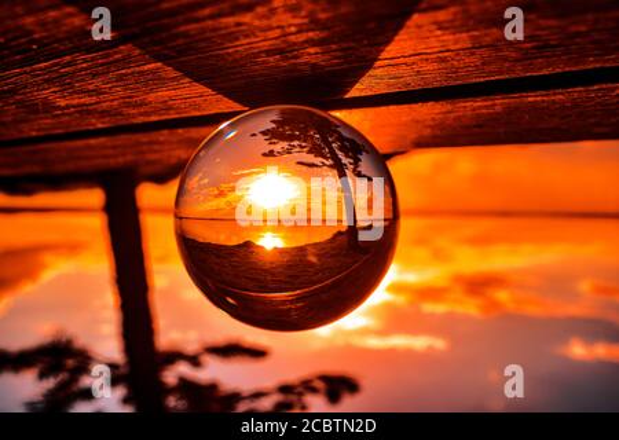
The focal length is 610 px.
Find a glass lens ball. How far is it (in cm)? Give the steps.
Position in the image: (288, 219)
Edges: (252, 112), (321, 323)
Size in pixels = sqrt((321 - 252)^2 + (323 - 112)^2) = 222 px
Actual size ≈ 8.0 cm
Distance from the camera = focal length * actual size / size in pixels = 610 * 8.0 / 222 = 22.0 cm
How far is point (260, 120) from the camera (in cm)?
22.4
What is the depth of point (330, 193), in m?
0.211
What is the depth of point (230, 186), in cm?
21.7
